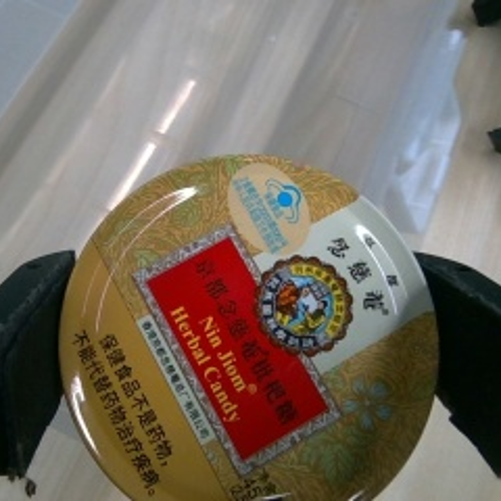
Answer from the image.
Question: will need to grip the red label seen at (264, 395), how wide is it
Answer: 14 millimeters.

